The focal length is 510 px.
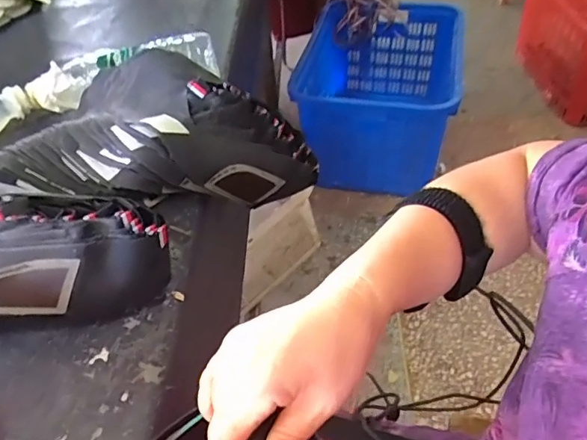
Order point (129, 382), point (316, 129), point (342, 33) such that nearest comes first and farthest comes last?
point (129, 382) → point (316, 129) → point (342, 33)

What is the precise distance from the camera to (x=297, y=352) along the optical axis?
23.8cm

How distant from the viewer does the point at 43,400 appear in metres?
0.362

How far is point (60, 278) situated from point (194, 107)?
8.81 inches

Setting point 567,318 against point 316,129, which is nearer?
point 567,318

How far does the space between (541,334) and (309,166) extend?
1.156 ft

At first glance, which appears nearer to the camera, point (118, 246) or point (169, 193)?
point (118, 246)

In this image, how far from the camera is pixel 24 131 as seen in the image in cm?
64.4

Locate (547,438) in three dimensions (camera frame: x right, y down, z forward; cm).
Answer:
(11.5, 9.9, 22.8)

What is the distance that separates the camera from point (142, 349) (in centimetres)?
38.7

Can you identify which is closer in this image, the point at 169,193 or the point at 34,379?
the point at 34,379

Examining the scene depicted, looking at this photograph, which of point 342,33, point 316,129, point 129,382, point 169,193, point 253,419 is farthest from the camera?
point 342,33

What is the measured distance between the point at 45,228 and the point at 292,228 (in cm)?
75.7

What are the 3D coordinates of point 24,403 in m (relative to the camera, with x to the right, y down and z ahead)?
(-0.189, 0.129, 0.360)

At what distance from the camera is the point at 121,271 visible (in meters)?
0.388

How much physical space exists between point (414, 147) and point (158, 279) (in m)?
1.147

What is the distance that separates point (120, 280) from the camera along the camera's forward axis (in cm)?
39.2

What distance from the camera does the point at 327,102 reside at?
132.7 cm

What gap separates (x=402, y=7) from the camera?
168.5 cm

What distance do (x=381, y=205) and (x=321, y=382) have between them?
4.218ft

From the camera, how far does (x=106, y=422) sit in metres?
0.348

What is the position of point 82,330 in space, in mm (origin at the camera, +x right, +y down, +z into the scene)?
(-166, 87, 405)

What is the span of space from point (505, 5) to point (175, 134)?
2354mm
